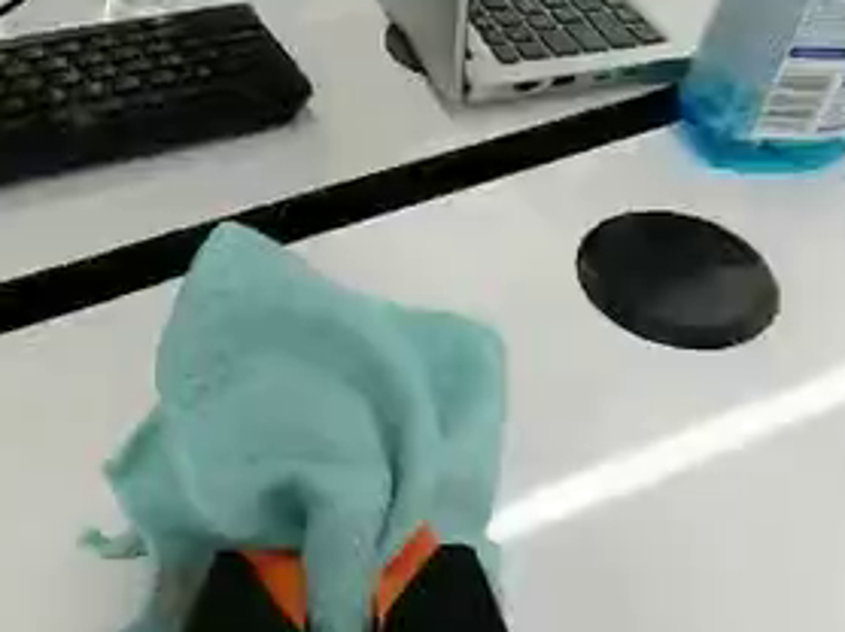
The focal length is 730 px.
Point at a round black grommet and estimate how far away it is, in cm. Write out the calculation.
Position in the image: (667, 274)
Endpoints: (582, 248), (776, 313)
Size in the image = √((776 − 582)² + (313 − 248)²) = 205 px
True size ≈ 8.9 cm
Depth = focal length × true size / size in the image = 730 × 8.9 / 205 = 31.7 cm
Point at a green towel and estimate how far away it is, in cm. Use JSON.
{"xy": [323, 420], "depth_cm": 15.0}
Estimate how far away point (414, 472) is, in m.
0.146
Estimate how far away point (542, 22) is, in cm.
42.1
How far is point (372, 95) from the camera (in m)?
0.415
